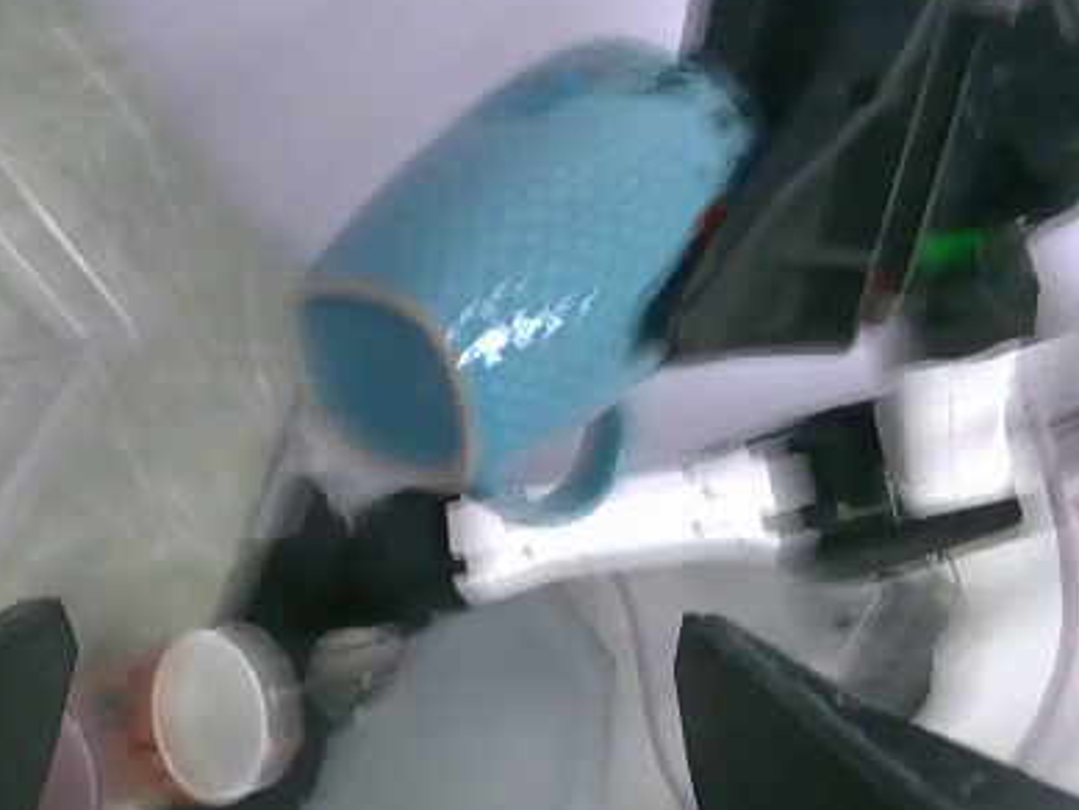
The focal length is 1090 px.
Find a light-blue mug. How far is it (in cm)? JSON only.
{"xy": [467, 325], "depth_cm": 21.3}
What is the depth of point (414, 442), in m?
0.238
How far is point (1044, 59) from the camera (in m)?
0.308
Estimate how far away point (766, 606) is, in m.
1.096
